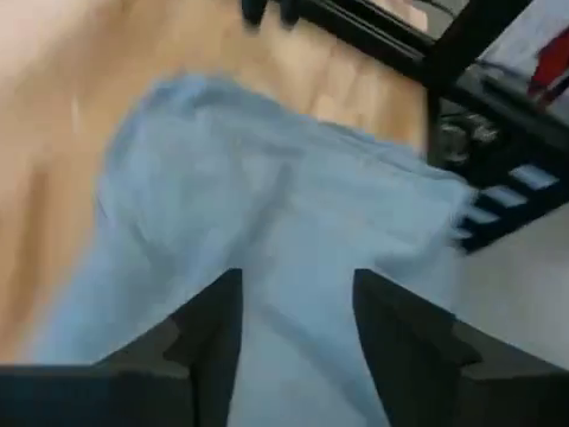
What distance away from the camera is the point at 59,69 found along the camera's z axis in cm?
24.3

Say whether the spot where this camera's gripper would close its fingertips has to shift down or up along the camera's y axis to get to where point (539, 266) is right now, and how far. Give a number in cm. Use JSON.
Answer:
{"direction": "down", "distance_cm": 21.1}

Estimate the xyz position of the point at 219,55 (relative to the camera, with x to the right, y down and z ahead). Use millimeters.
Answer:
(-54, -131, 316)

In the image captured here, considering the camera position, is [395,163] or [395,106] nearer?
[395,163]

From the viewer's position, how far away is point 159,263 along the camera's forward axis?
19.3 centimetres

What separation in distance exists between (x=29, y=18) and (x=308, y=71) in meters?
0.222

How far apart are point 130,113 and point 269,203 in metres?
0.106

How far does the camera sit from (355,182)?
0.838 feet

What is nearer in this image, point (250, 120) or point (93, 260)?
point (93, 260)

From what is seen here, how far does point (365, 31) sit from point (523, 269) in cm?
162.5

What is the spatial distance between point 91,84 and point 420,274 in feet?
0.800

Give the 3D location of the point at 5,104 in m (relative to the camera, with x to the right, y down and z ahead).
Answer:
(-0.163, -0.063, 0.214)

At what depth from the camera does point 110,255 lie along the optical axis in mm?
186

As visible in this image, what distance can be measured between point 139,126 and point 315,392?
18.0 centimetres

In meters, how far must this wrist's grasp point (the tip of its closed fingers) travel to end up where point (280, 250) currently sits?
0.112

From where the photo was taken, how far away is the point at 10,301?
0.538 ft

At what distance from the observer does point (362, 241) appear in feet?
0.774

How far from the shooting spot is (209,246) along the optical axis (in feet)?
0.673

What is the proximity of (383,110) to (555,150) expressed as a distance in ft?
0.722

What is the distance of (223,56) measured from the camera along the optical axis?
317 mm

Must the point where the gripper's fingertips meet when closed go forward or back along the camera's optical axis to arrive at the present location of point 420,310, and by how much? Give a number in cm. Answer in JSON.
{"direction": "back", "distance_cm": 3.0}

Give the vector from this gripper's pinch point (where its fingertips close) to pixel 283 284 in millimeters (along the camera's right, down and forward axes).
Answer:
(-5, 19, 103)

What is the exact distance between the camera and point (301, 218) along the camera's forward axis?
235mm

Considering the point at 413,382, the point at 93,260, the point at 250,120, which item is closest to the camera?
the point at 413,382

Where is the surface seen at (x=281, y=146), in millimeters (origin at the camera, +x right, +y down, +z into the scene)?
(-2, -45, 257)

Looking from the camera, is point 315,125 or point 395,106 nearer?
point 315,125

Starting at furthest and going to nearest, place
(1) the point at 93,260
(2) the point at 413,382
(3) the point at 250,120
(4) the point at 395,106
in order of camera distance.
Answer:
1. (4) the point at 395,106
2. (3) the point at 250,120
3. (1) the point at 93,260
4. (2) the point at 413,382
